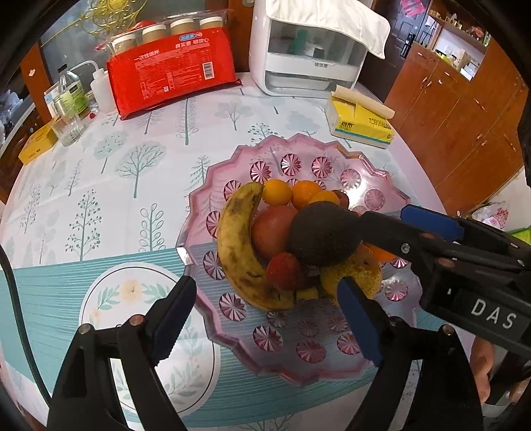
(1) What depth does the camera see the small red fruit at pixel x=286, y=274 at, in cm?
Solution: 16.3
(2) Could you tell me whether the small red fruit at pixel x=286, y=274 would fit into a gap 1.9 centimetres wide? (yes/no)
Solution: no
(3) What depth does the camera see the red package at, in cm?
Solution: 28.8
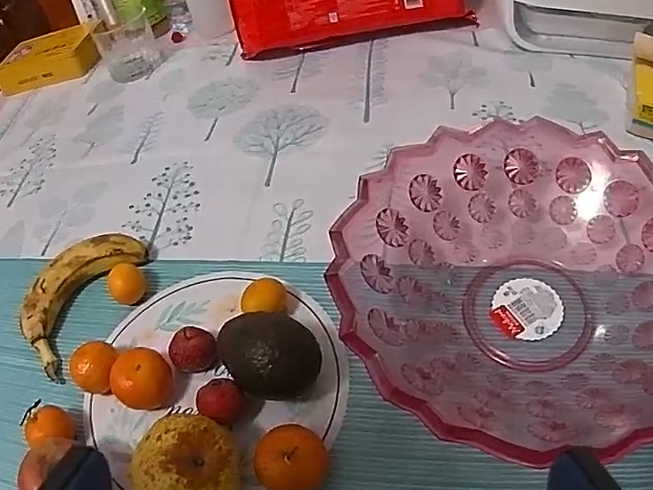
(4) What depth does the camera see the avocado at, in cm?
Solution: 33.0
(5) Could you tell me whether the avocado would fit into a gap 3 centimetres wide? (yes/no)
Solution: no
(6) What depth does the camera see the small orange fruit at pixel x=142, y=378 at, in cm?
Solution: 35.3
